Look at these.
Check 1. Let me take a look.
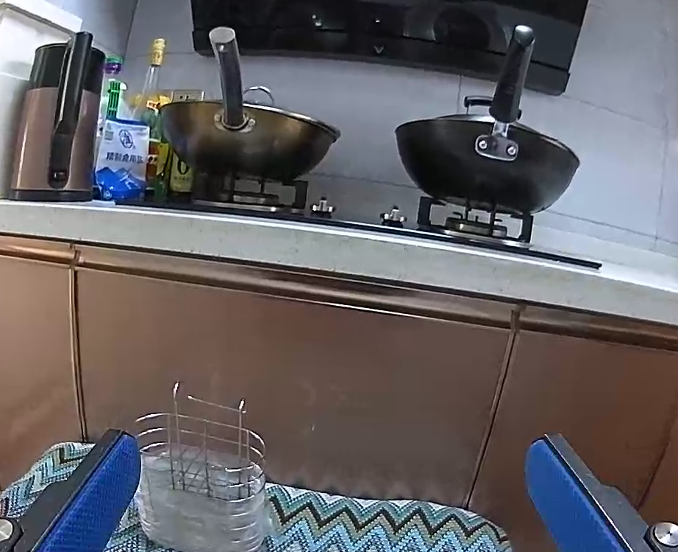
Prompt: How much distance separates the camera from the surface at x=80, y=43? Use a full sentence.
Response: The depth of the surface at x=80, y=43 is 20.5 inches.

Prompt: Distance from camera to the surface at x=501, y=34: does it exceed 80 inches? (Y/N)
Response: N

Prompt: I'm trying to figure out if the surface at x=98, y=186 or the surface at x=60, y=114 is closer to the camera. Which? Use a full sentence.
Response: Checking the surface at x=98, y=186 against the surface at x=60, y=114, the one with less depth is the surface at x=60, y=114.

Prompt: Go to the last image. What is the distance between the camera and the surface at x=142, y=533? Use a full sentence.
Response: The picture puts the surface at x=142, y=533 at a depth of 16.4 inches.

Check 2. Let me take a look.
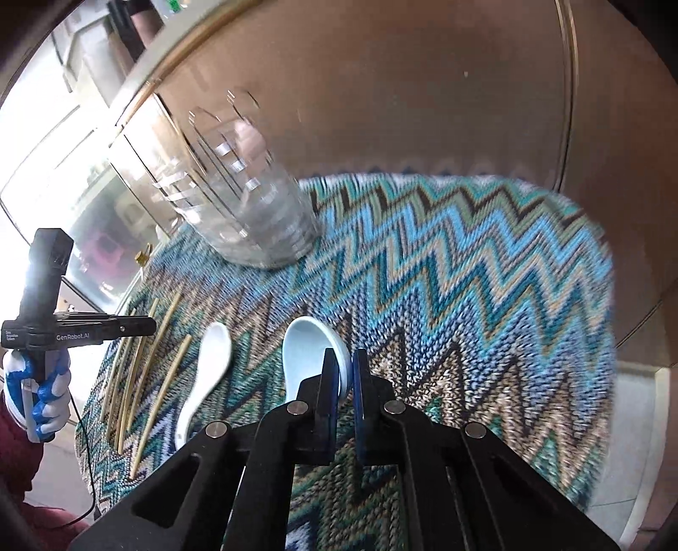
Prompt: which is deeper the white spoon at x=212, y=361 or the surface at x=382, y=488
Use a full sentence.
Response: Given the white spoon at x=212, y=361 and the surface at x=382, y=488, the farther one from the lens is the white spoon at x=212, y=361.

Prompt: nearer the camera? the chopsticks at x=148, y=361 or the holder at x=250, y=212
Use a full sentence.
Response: In this photo, of the chopsticks at x=148, y=361 and the holder at x=250, y=212, the one closer to the camera is the holder.

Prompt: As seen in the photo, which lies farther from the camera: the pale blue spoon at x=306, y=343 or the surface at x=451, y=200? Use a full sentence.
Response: For the pale blue spoon at x=306, y=343 versus the surface at x=451, y=200, the deeper object is the surface at x=451, y=200.

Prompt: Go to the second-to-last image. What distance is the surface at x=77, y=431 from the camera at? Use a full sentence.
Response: The distance from the camera to the surface at x=77, y=431 is 23.0 inches.

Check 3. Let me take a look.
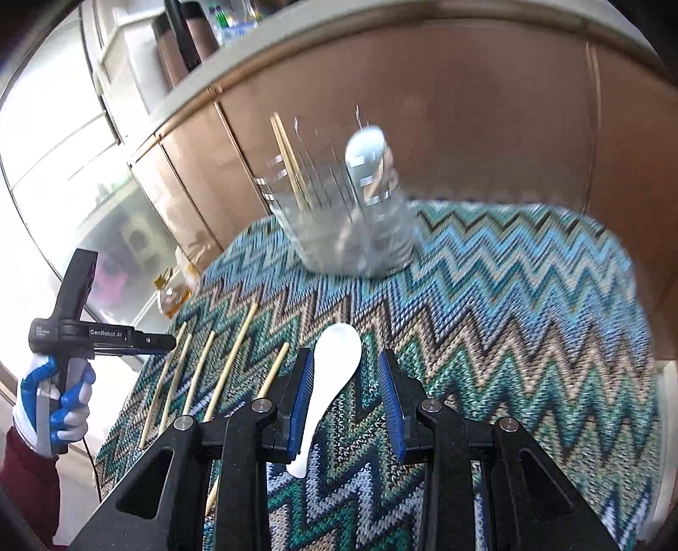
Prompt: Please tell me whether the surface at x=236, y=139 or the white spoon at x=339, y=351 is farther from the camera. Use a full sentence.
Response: Of the surface at x=236, y=139 and the white spoon at x=339, y=351, the one sitting further away is the surface at x=236, y=139.

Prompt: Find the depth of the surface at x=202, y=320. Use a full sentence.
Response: The z-distance from the camera to the surface at x=202, y=320 is 12.7 inches.

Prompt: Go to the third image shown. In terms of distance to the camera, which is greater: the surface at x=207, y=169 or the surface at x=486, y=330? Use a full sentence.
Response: As for the surface at x=207, y=169 and the surface at x=486, y=330, the farther away is the surface at x=207, y=169.

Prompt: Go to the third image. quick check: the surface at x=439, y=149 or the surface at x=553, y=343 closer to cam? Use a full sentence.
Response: Of the surface at x=553, y=343 and the surface at x=439, y=149, the one nearer the lens is the surface at x=553, y=343.

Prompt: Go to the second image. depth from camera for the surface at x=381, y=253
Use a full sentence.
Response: Seen from the camera, the surface at x=381, y=253 lies at a depth of 9.0 inches.

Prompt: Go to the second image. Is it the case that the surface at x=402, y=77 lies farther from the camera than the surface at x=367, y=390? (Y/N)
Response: Y

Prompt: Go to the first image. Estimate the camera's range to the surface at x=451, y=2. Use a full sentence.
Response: In camera coordinates, the surface at x=451, y=2 has a depth of 32.7 inches.

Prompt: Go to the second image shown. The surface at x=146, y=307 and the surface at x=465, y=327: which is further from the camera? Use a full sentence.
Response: Comparing the surface at x=146, y=307 with the surface at x=465, y=327, the object at greater depth is the surface at x=146, y=307.

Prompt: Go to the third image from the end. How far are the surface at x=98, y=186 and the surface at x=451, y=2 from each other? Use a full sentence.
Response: The 3D distance between the surface at x=98, y=186 and the surface at x=451, y=2 comes to 31.5 inches.

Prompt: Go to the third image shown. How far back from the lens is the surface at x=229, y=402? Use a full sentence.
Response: The surface at x=229, y=402 appears at a camera distance of 8.7 inches.

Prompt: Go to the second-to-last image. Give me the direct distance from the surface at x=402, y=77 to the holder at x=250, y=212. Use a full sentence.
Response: The estimated distance from the holder at x=250, y=212 to the surface at x=402, y=77 is 7.8 inches.

